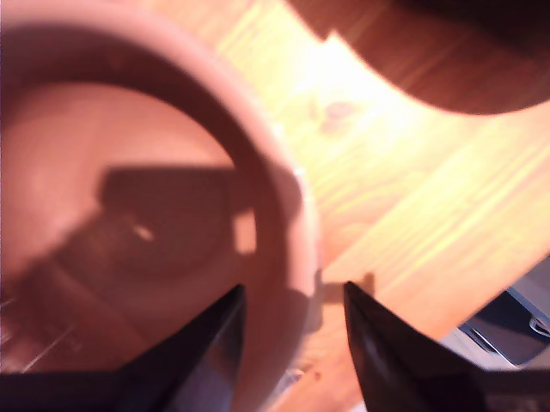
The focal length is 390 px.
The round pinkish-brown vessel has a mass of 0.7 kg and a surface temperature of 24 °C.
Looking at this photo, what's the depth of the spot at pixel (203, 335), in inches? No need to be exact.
4 inches
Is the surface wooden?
Yes, the surface shows wood grain.
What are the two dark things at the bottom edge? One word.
Fingers
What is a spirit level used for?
A spirit level is used to check whether a surface is horizontal or vertical.
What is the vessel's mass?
The vessel's mass is 0.7 kg.
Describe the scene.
A large, round, pinkish-brown vessel with a thick rim fills the left side, resting on a wooden surface. A dark rounded object is at the top right, and two dark gripper fingers reach in from the bottom. The view is blurry, with a bright glare on the wood.
